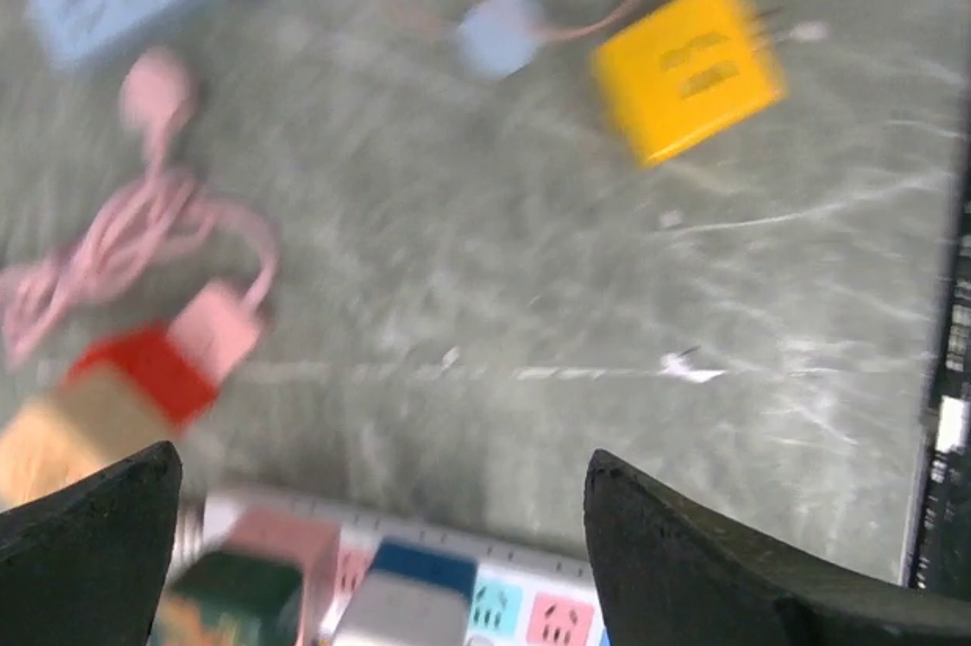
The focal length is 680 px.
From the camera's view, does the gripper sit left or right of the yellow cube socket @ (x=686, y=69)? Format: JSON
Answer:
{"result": "left"}
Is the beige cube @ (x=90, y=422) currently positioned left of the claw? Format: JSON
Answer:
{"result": true}
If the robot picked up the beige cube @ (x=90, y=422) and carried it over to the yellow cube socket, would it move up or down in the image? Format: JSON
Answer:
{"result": "up"}
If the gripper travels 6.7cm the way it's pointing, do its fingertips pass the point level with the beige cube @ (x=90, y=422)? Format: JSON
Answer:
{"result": false}
